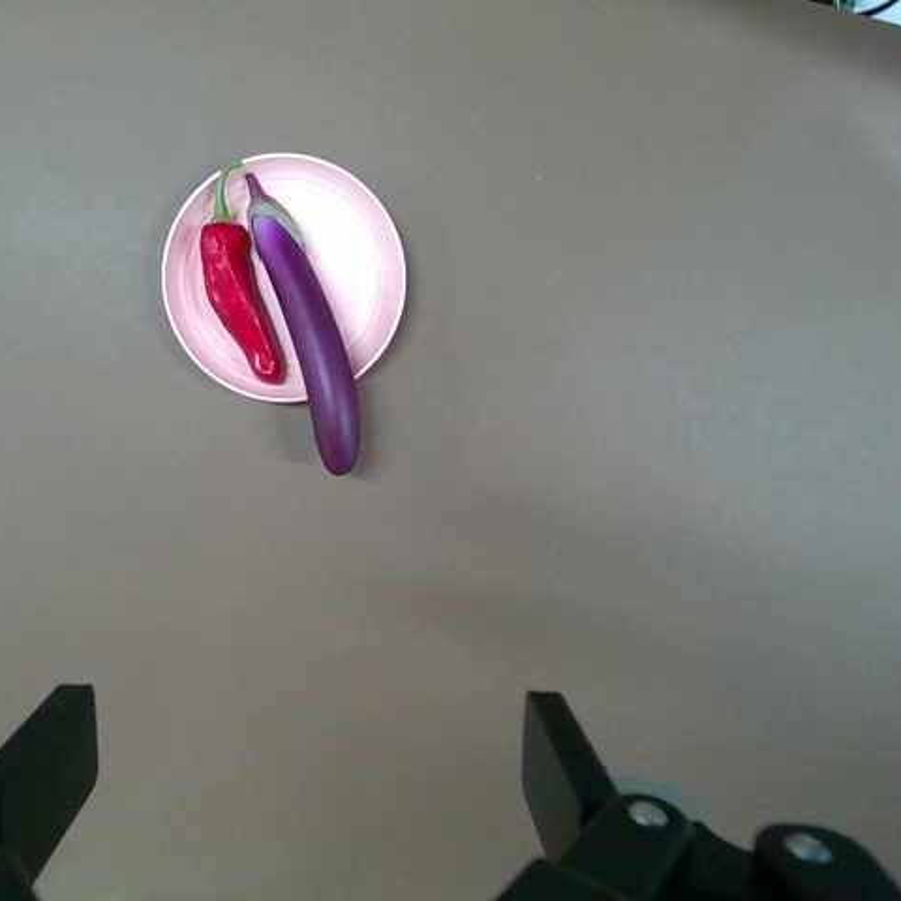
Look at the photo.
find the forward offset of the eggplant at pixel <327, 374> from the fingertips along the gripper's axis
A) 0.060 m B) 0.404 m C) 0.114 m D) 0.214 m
B

